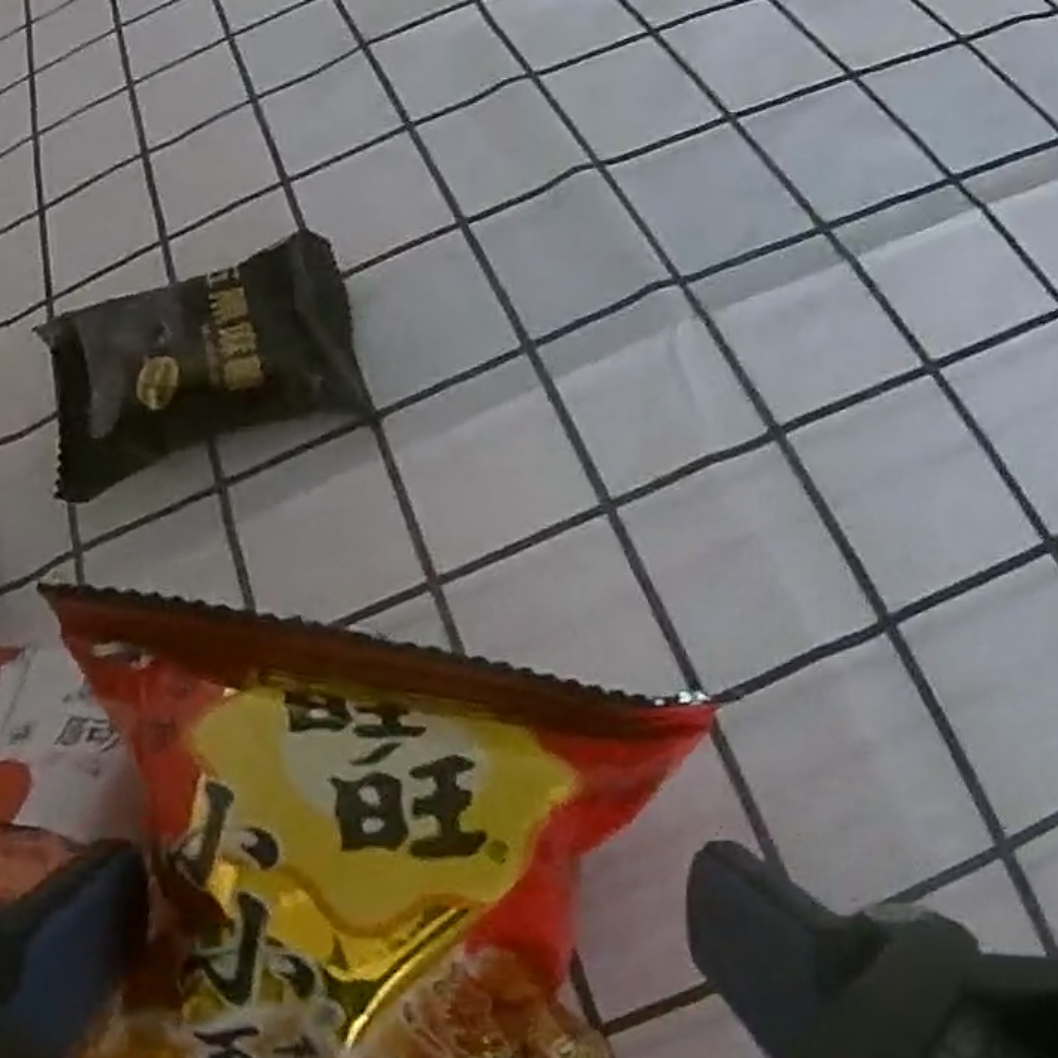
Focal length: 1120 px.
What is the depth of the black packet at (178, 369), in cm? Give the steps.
True span ≈ 6.9 cm
Endpoints: (57, 407), (350, 316)
Span in the image = sqrt((350 - 57)^2 + (407 - 316)^2) = 307 px
Depth = focal length * true span / span in the image = 1120 * 6.9 / 307 = 25.2 cm
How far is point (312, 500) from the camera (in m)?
0.237
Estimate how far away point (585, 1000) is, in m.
0.175
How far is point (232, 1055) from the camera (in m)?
0.130
